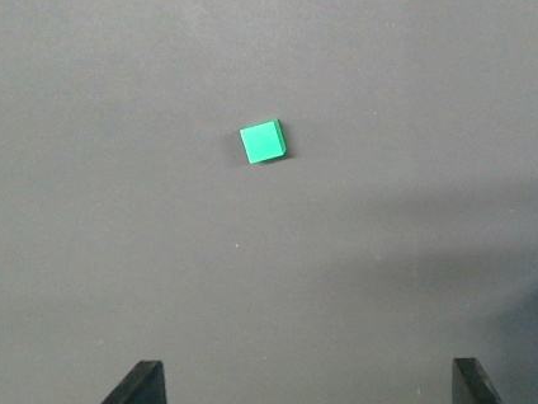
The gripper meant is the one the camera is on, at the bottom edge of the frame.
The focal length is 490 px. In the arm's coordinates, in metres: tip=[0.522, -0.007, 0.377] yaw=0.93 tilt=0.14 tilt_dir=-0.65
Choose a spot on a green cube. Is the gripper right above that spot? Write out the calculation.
Green cube: at (263, 140)
Going straight down, the gripper lands at: (332, 183)
Error right in the picture ≈ -0.067 m
Error up in the picture ≈ 0.052 m
Picture right, in the arm's axes = (cos(yaw), sin(yaw)) = (cos(0.93), sin(0.93)) = (0.598, 0.802)
Picture up, in the arm's axes = (-sin(yaw), cos(yaw)) = (-0.802, 0.598)
Move = error right × picture right + error up × picture up = -0.067 × (0.598, 0.802) + 0.052 × (-0.802, 0.598) = (-0.082, -0.023) m
Goal = tip + move = (0.522, -0.007) + (-0.082, -0.023) = (0.440, -0.030) m
Distance to move = √((-0.082)² + (-0.023)²) = 0.085 m
Lined up (within 0.02 m)? 0.085 ≥ 0.02, so no
